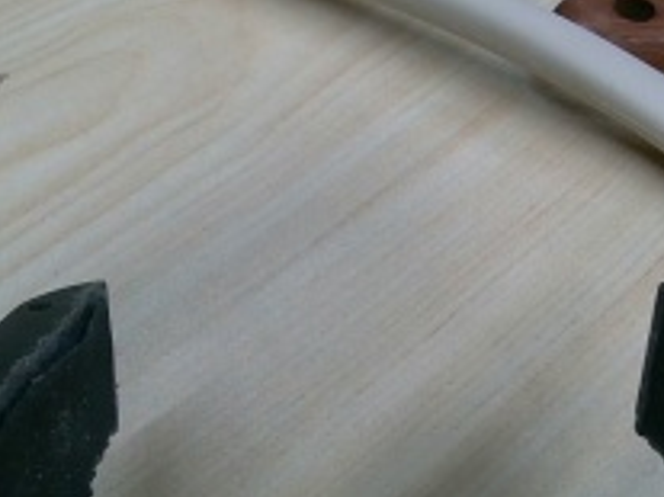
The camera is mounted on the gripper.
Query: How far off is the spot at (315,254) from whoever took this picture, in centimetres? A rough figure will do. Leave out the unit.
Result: 14
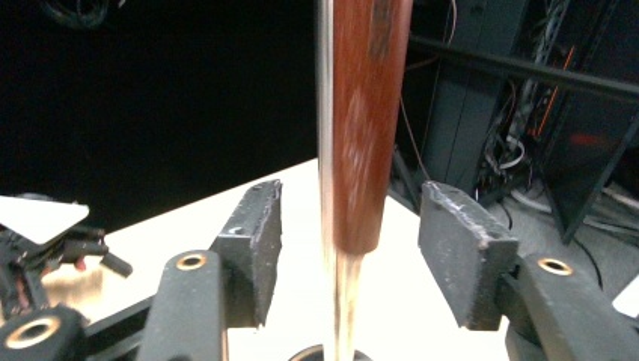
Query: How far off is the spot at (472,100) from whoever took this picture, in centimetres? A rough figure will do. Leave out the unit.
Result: 124
